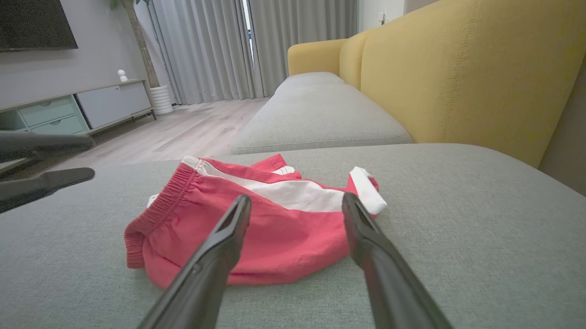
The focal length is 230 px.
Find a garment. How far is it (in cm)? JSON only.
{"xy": [295, 243], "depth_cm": 21.6}
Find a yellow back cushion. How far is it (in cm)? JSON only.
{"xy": [470, 63], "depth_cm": 48.1}
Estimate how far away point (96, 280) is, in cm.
22.0
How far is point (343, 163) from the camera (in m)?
0.387
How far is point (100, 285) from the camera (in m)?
0.215
